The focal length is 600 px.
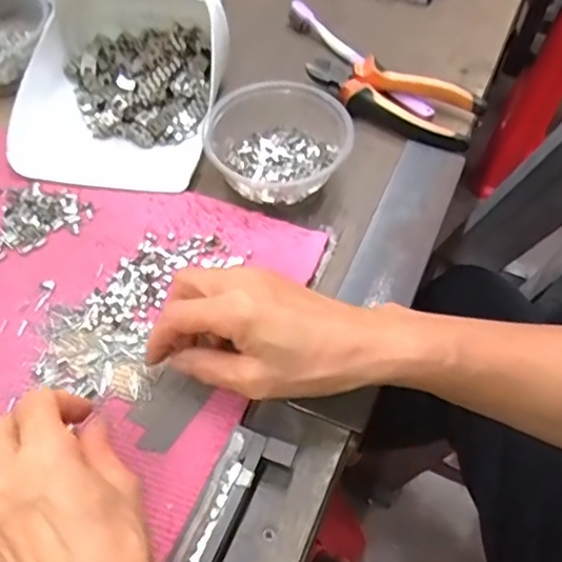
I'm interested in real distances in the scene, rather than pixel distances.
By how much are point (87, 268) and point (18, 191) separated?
0.096 meters

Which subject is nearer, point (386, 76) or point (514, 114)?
point (386, 76)

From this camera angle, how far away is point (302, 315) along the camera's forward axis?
1.057 ft

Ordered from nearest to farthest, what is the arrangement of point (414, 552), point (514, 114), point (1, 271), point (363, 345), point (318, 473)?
point (363, 345)
point (318, 473)
point (1, 271)
point (414, 552)
point (514, 114)

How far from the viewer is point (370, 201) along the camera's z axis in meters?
0.465

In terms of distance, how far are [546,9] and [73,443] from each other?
163.1 centimetres

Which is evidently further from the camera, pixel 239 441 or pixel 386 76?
pixel 386 76

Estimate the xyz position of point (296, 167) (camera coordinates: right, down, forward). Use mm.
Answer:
(12, -87, 462)

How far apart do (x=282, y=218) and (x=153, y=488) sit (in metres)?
0.209

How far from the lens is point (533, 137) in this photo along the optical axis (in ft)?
4.501

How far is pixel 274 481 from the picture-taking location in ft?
1.161

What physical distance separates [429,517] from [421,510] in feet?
0.053

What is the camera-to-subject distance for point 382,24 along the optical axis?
603 millimetres

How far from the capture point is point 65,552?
249 mm

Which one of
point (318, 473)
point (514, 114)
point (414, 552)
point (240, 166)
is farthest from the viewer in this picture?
point (514, 114)

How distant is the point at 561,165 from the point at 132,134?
1.979 feet

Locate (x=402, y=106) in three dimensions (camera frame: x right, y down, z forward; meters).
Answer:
(0.103, -0.148, 0.511)

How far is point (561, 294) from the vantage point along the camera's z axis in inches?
22.87

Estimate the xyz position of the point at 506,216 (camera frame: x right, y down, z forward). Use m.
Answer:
(0.358, -0.103, 0.955)

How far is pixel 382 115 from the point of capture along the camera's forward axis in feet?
1.650

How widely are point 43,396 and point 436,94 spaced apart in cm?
38.6

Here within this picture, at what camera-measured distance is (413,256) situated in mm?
439

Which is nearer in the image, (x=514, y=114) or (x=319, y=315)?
(x=319, y=315)
